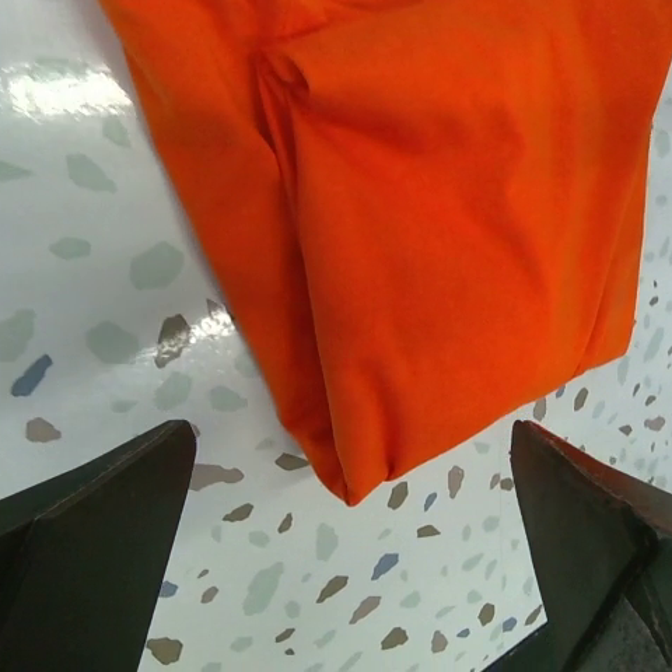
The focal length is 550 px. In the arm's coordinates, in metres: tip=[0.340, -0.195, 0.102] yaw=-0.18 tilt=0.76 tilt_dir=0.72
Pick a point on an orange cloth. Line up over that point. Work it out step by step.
Orange cloth: at (409, 175)
Where the gripper would land: (254, 357)
Offset right in the picture ~ 0.054 m
Offset up in the picture ~ 0.068 m
Picture right, in the arm's axes = (cos(yaw), sin(yaw)) = (cos(-0.18), sin(-0.18)) = (0.984, -0.179)
Picture up, in the arm's axes = (-sin(yaw), cos(yaw)) = (0.179, 0.984)
Move = offset right * picture right + offset up * picture up = 0.054 * (0.984, -0.179) + 0.068 * (0.179, 0.984) = (0.065, 0.057) m
Target = tip + move = (0.340, -0.195) + (0.065, 0.057) = (0.405, -0.138) m
Length of the move = sqrt(0.065**2 + 0.057**2) = 0.086 m
Already lined up (within 0.02 m)? 0.086 >= 0.02, so no
